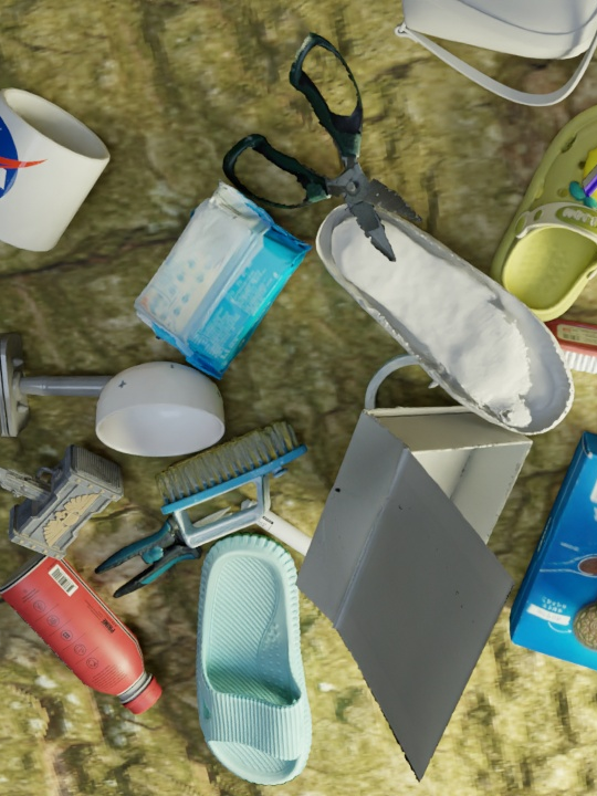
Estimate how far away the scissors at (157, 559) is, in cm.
94.0
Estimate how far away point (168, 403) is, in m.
0.831
